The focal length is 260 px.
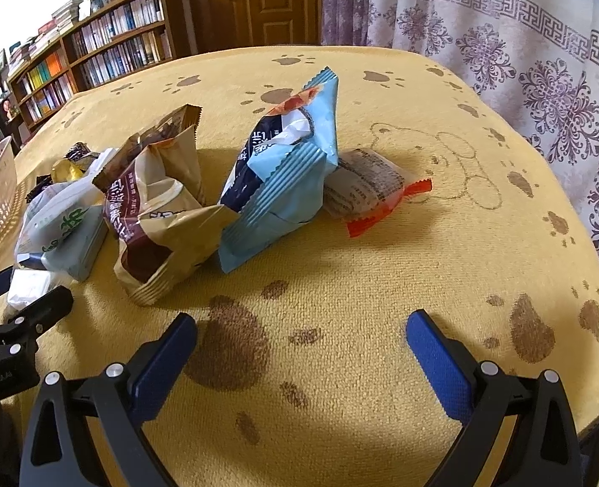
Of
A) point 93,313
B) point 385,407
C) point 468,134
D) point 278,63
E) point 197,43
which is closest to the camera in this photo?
point 385,407

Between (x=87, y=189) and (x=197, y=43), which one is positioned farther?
(x=197, y=43)

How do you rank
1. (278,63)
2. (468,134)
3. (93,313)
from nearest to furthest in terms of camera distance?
(93,313) < (468,134) < (278,63)

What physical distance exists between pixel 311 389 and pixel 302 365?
1.1 cm

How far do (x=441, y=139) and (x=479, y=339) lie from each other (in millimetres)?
174

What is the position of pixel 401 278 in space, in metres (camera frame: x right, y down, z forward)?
(0.051, 0.018, 0.123)

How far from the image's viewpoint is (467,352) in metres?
0.07

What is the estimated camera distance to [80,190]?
0.11 meters

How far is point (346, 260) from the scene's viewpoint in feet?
0.43

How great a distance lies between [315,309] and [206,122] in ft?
0.66

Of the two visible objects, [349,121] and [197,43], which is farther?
[197,43]

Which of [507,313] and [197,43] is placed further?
[197,43]

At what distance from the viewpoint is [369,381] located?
0.10 meters

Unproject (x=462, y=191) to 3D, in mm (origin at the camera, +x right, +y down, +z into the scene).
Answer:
(117, -37, 157)

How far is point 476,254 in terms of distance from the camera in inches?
5.03

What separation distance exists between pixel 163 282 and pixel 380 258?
10.6 centimetres

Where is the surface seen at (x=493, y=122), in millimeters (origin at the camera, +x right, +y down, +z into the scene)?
(238, -148, 226)

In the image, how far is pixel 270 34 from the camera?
46.39 inches

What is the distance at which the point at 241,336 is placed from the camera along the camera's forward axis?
0.359 ft

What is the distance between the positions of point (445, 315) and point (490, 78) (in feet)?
1.40

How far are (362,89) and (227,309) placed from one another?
26.4cm

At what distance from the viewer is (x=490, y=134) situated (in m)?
0.21

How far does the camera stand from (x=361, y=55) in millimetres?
332
